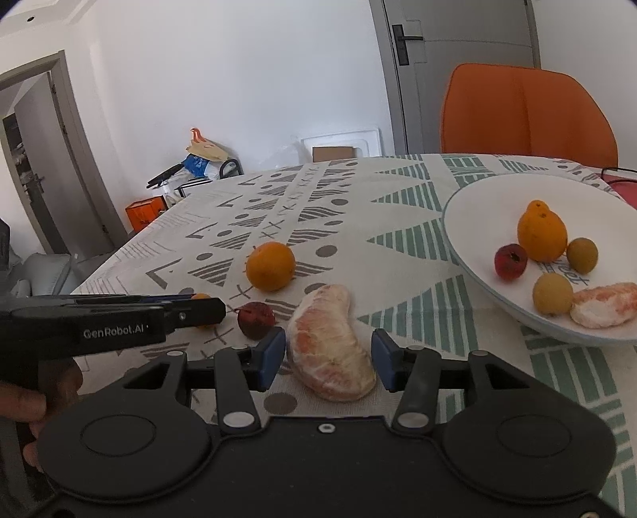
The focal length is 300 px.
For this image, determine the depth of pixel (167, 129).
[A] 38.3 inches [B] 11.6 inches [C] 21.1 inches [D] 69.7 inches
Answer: [D] 69.7 inches
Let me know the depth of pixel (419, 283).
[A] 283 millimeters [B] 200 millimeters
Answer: [B] 200 millimeters
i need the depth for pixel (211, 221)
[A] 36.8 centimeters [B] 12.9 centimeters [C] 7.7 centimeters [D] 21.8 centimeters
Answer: [A] 36.8 centimeters
